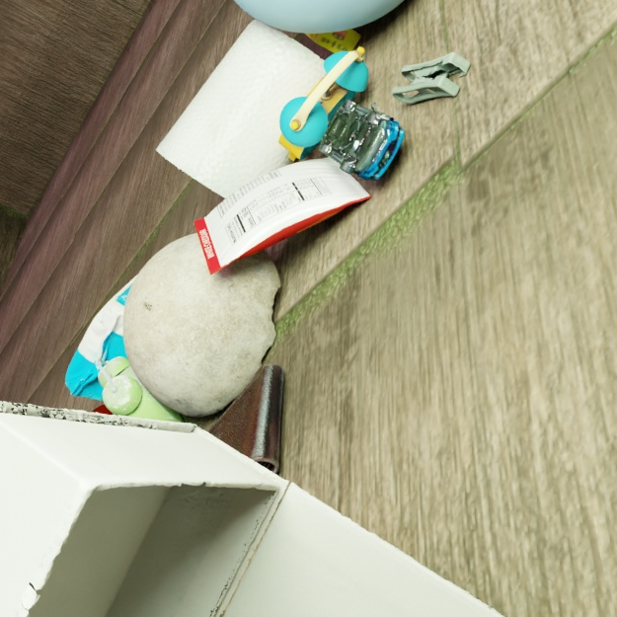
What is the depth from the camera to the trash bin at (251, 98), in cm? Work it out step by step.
Edge pixels: (304, 45), (200, 184)
Real span across the line of sight ≈ 17.7 cm
Span in pixels = √((304 − 200)² + (184 − 45)²) = 174 px
Focal length ≈ 910 px
Distance from the camera = focal length × real span / span in pixels = 910 × 17.7 / 174 = 92.6 cm
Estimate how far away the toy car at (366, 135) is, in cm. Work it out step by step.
Edge pixels: (328, 126), (397, 156)
Real span across the line of sight ≈ 6.1 cm
Span in pixels = √((397 − 328)² + (156 − 126)²) = 75 px
Distance from the camera = focal length × real span / span in pixels = 910 × 6.1 / 75 = 74.0 cm
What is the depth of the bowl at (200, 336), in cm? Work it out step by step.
Edge pixels: (193, 233), (193, 417)
Real span across the line of sight ≈ 16.9 cm
Span in pixels = 417 − 233 = 184 px
Distance from the camera = focal length × real span / span in pixels = 910 × 16.9 / 184 = 83.6 cm
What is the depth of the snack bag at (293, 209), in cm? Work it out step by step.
Edge pixels: (201, 247), (350, 174)
Real span across the line of sight ≈ 14.5 cm
Span in pixels = √((350 − 201)² + (247 − 174)²) = 166 px
Distance from the camera = focal length × real span / span in pixels = 910 × 14.5 / 166 = 79.5 cm
